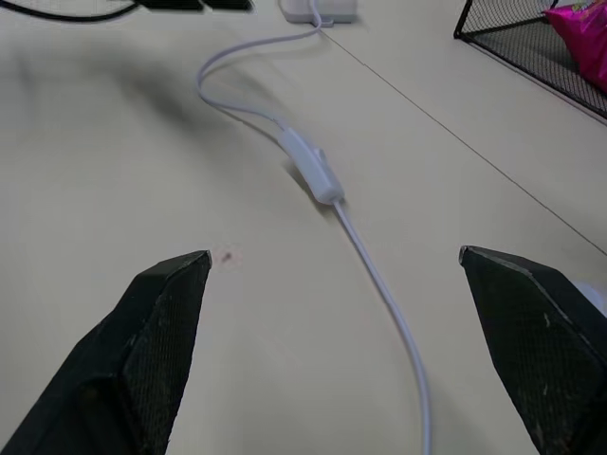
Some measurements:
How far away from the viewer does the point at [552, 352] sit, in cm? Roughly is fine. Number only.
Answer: 7
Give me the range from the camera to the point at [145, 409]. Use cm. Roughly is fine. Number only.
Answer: 6
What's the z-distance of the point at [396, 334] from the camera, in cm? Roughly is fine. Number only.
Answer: 20
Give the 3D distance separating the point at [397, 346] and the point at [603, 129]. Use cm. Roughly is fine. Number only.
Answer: 33
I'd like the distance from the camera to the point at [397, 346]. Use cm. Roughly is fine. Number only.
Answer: 19
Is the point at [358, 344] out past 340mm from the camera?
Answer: Nope
